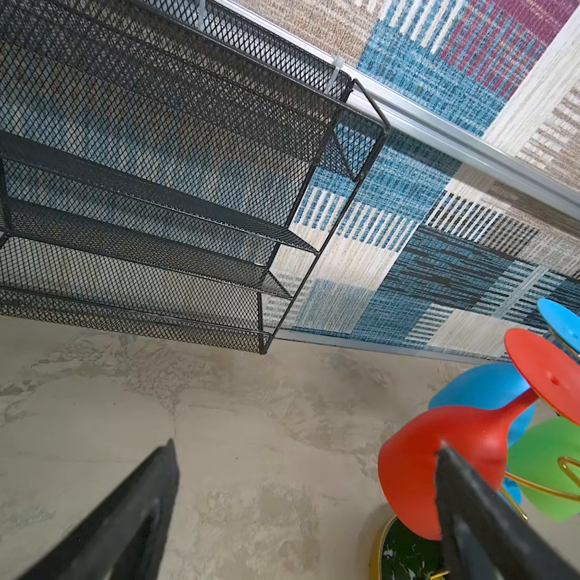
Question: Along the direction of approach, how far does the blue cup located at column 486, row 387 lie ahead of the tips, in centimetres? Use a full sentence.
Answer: To be level with the blue cup located at column 486, row 387, the gripper must still advance 19 cm.

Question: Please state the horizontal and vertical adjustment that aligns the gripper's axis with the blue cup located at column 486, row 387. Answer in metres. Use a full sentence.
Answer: It's 0.19 m right and 0.16 m down in the gripper's frame.

